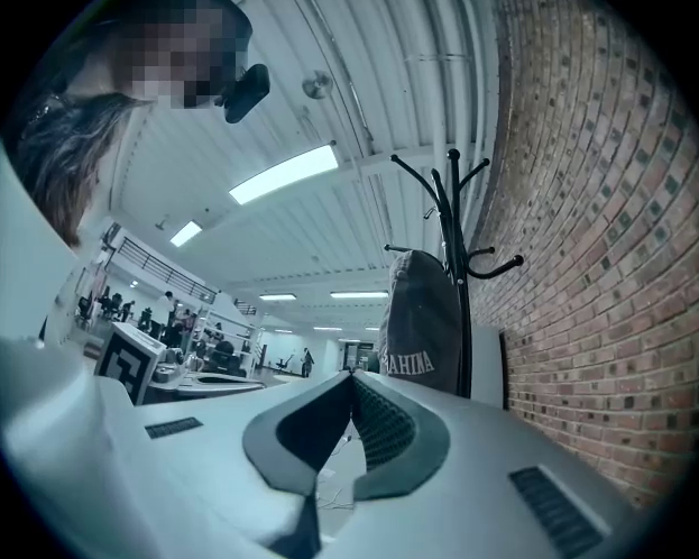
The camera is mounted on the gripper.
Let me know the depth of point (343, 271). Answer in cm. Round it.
I'd say 343 cm.

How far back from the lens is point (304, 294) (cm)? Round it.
409 cm, roughly.

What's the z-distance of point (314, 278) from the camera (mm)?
Around 3607 mm.

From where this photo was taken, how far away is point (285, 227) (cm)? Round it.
Close to 248 cm.

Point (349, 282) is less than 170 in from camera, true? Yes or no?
Yes

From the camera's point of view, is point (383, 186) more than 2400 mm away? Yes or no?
No

